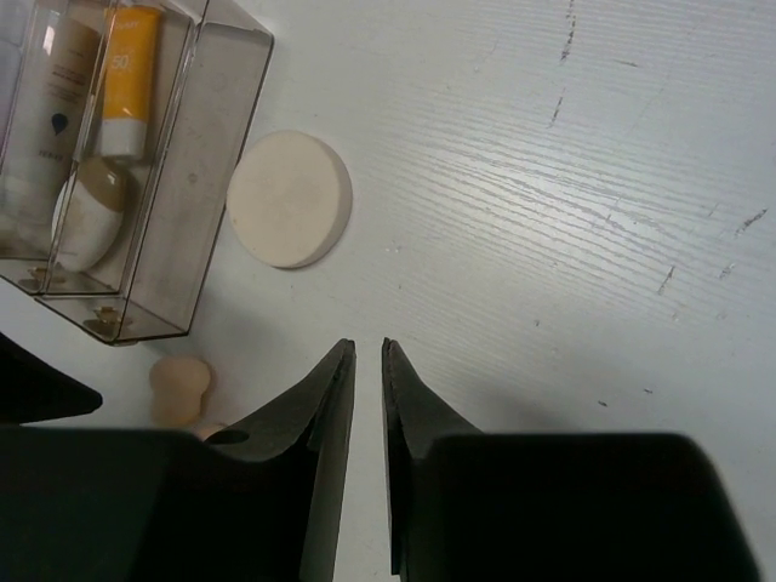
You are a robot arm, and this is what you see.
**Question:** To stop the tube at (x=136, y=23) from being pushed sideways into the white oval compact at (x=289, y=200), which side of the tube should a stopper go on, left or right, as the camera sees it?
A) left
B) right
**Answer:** B

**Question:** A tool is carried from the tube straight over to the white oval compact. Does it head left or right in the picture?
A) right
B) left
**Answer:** A

